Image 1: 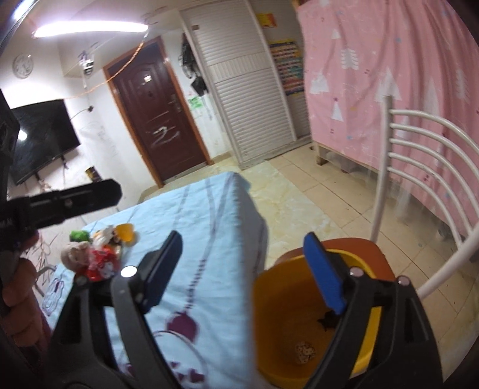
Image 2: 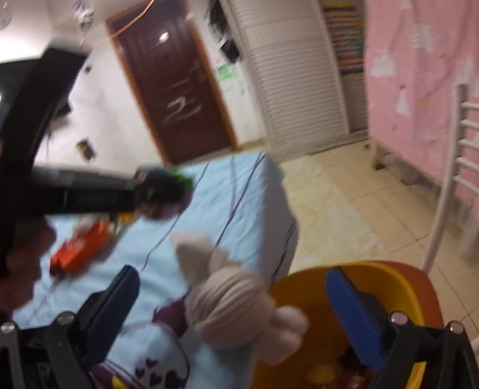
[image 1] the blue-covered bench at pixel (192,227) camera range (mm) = 285
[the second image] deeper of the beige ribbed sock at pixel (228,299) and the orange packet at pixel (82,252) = orange packet
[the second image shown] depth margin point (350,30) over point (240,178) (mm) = 1213
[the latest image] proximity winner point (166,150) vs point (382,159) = point (382,159)
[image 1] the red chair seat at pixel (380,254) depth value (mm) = 413
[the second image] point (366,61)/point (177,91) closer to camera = point (366,61)
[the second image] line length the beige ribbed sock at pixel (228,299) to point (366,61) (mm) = 1676
